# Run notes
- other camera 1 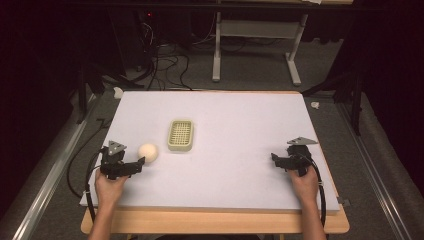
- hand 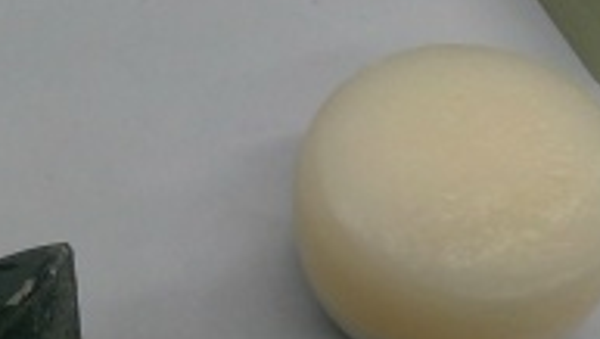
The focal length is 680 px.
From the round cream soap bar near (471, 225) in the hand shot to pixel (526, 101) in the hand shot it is 31 mm.
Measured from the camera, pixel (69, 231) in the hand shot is 159 mm away.
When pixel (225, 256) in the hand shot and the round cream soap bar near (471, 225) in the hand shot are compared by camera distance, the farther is pixel (225, 256) in the hand shot.
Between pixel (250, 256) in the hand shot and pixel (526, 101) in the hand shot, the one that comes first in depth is pixel (526, 101) in the hand shot.
